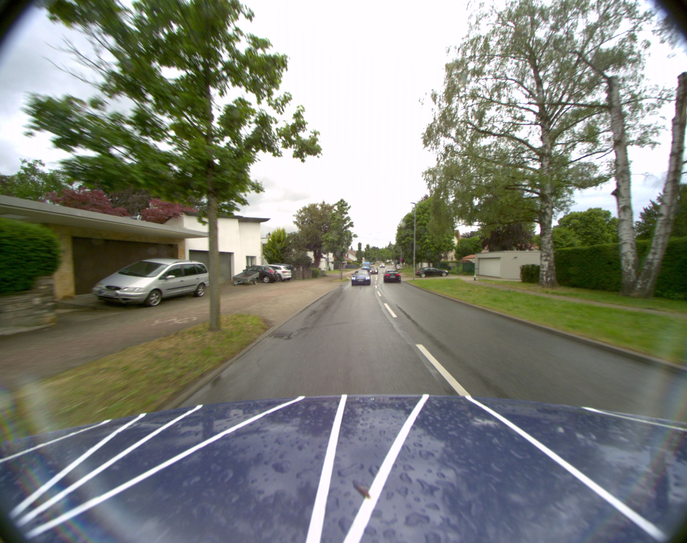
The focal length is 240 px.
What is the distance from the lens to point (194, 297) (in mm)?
11694

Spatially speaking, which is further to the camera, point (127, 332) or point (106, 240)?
point (106, 240)

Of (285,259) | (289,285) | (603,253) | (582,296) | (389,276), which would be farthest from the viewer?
(285,259)

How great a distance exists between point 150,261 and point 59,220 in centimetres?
520

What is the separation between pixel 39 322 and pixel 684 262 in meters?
22.1

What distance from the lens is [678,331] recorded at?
211 inches

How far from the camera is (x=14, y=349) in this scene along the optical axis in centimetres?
472

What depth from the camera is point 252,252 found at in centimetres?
2710

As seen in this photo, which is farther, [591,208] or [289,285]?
[591,208]

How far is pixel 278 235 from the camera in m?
34.3

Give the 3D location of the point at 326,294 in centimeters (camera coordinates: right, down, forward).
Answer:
(-122, 136, 1575)

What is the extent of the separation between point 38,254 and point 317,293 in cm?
1185

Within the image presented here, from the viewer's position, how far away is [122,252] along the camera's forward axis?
1084 cm

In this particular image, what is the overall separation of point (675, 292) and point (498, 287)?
22.8 feet

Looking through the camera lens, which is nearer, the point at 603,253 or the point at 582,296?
the point at 582,296

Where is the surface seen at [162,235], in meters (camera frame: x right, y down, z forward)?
(-8.65, -1.83, 11.43)

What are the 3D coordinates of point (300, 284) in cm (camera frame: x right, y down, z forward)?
(-415, 95, 2267)

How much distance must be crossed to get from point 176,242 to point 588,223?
288 feet

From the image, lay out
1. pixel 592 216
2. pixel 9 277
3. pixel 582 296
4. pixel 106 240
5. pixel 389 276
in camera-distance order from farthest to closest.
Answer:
pixel 592 216 > pixel 389 276 > pixel 582 296 > pixel 106 240 > pixel 9 277

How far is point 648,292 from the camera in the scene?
9581 millimetres

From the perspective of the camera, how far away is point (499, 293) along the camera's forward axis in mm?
12490

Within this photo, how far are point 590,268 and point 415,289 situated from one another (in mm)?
10169

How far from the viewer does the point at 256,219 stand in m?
26.3
